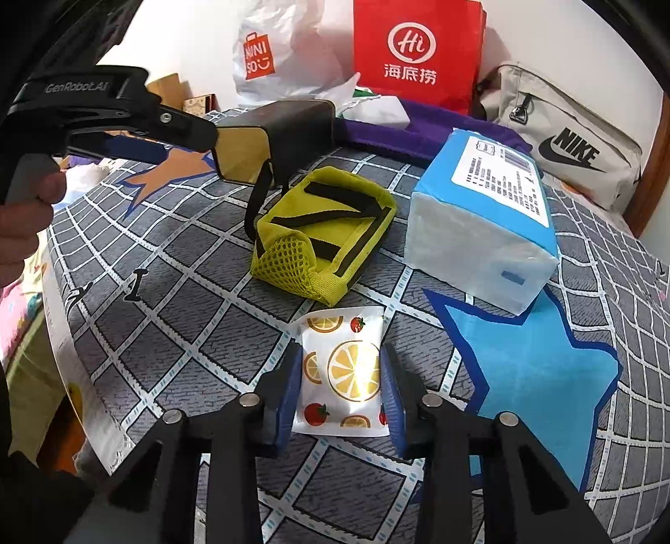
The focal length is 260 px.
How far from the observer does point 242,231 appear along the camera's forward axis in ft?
0.60

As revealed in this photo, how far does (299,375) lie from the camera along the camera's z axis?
104mm

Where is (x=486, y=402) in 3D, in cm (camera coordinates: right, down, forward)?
(7.4, 6.3, 10.1)

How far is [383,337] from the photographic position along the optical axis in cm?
12.6

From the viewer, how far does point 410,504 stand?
72mm

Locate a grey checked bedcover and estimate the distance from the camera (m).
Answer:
(175,302), 0.143 m

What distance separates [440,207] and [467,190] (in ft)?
0.07

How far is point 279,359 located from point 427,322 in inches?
3.13

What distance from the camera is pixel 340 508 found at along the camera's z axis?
2.84 inches

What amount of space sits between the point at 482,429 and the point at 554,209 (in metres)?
0.29

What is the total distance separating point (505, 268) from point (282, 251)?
121 mm

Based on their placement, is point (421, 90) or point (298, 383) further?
point (421, 90)

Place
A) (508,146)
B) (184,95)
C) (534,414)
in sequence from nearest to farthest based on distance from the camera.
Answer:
(534,414) < (508,146) < (184,95)

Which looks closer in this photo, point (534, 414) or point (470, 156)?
point (534, 414)

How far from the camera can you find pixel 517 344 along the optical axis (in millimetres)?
119

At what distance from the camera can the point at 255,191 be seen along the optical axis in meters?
0.16

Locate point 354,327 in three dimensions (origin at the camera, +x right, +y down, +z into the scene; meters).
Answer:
(0.009, 0.027, 0.125)

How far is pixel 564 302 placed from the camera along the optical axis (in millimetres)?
137

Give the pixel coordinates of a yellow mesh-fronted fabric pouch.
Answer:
(323,234)
